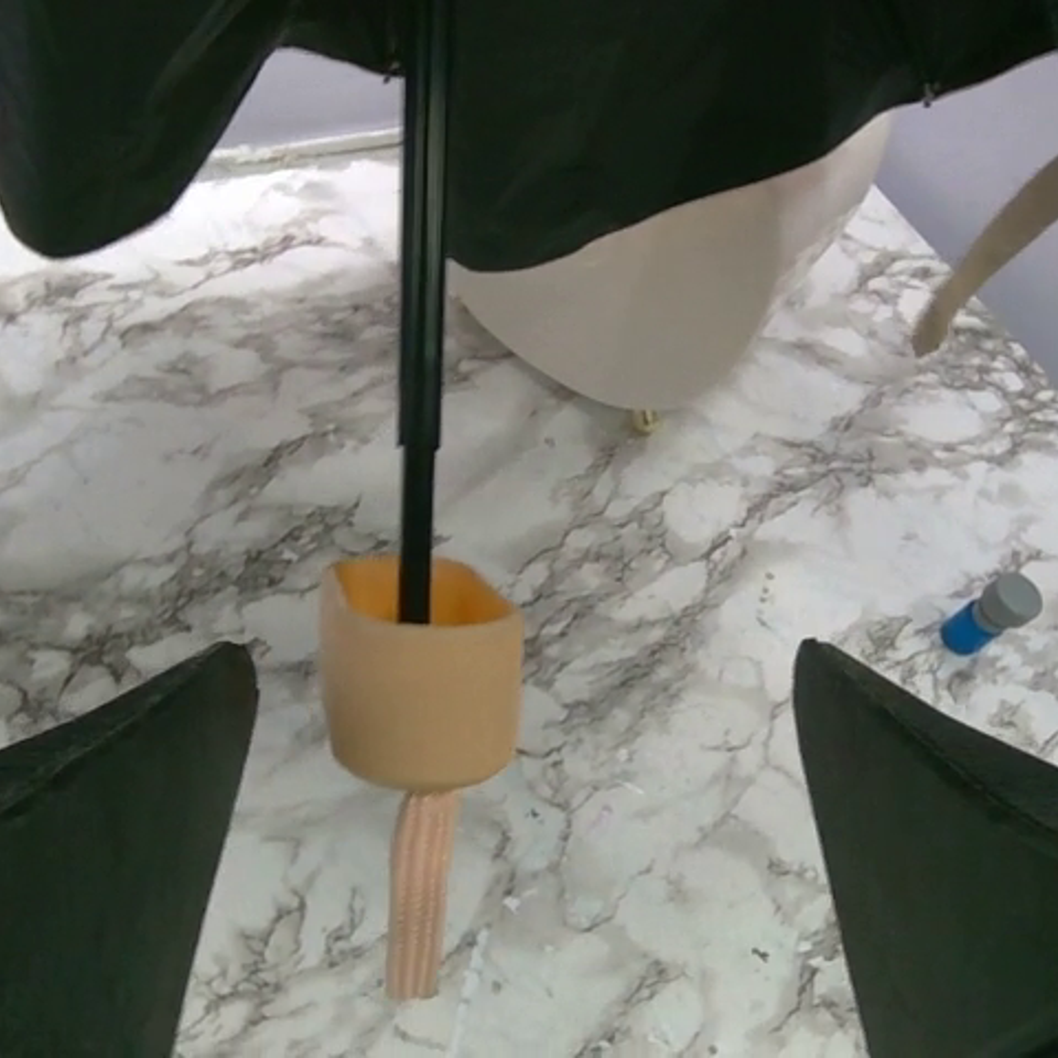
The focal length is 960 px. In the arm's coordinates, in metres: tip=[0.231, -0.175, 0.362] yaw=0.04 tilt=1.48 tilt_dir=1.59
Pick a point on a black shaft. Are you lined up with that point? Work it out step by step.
Black shaft: pixel (426, 65)
Going straight down, the gripper lands at: (349, 1007)
Gap right in the image ≈ -0.028 m, after correcting for the viewing angle (in raw pixels, the point is right of the landing spot)
Gap up in the image ≈ 0.069 m
Image right, in the arm's axes = (cos(yaw), sin(yaw)) = (cos(0.04), sin(0.04)) = (0.999, 0.040)
Image up, in the arm's axes = (-sin(yaw), cos(yaw)) = (-0.040, 0.999)
Move = gap right * image right + gap up * image up = -0.028 * (0.999, 0.040) + 0.069 * (-0.040, 0.999) = (-0.031, 0.068) m
Target = tip + move = (0.231, -0.175) + (-0.031, 0.068) = (0.200, -0.107) m
Length of the move = sqrt((-0.031)^2 + 0.068^2) = 0.075 m
Lined up (within 0.02 m)? 0.075 >= 0.02, so no
